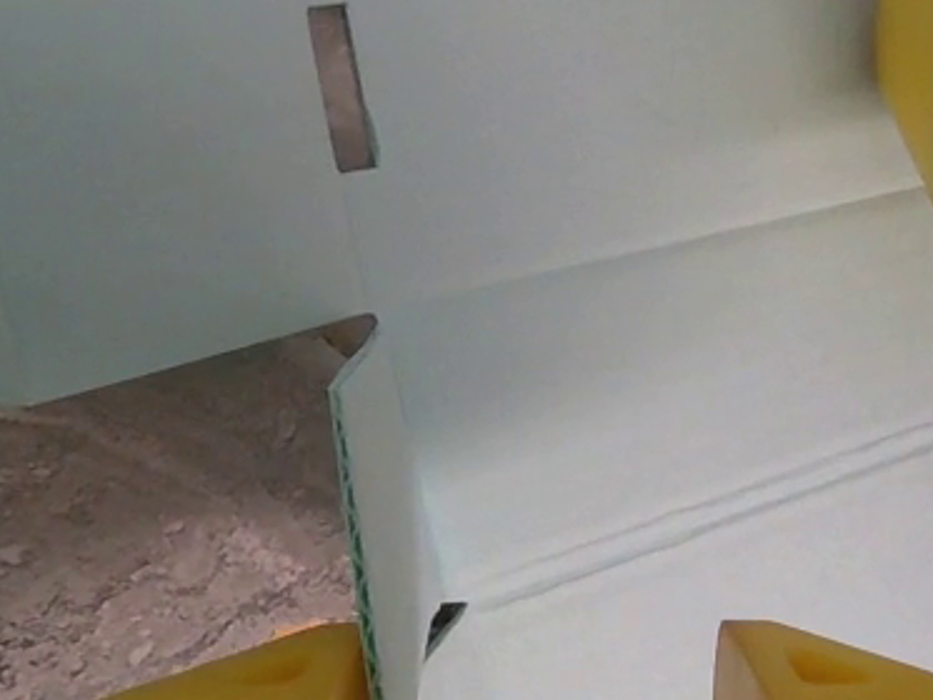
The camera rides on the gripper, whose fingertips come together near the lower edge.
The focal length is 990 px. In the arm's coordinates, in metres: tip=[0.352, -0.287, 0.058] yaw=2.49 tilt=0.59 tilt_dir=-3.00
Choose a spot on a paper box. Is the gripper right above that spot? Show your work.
Paper box: at (689, 378)
Where the gripper would land: (432, 581)
Offset right in the picture ≈ 0.041 m
Offset up in the picture ≈ 0.024 m
Picture right, in the arm's axes = (cos(yaw), sin(yaw)) = (cos(2.49), sin(2.49)) = (-0.795, 0.606)
Picture up, in the arm's axes = (-sin(yaw), cos(yaw)) = (-0.606, -0.795)
Move = offset right · picture right + offset up · picture up = 0.041 · (-0.795, 0.606) + 0.024 · (-0.606, -0.795) = (-0.047, 0.006) m
Target = tip + move = (0.352, -0.287) + (-0.047, 0.006) = (0.305, -0.281) m
Length of the move = √((-0.047)² + 0.006²) = 0.047 m
Lined up (within 0.02 m)? 0.047 ≥ 0.02, so no
